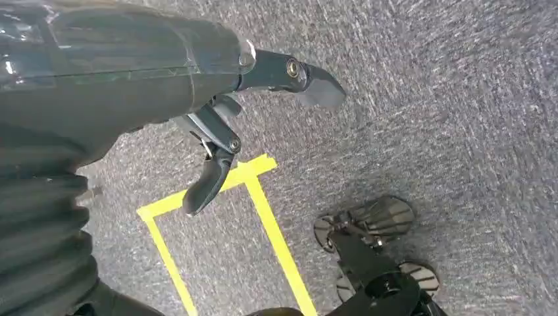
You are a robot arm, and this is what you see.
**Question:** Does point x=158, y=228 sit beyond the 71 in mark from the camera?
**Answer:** No

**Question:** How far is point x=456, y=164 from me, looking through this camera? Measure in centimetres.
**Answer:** 46.9

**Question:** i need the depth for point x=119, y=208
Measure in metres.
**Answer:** 0.804

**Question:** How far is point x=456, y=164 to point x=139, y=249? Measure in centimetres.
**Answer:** 81.3

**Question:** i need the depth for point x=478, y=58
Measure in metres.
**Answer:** 0.438

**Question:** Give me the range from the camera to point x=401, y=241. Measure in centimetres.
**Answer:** 51.8

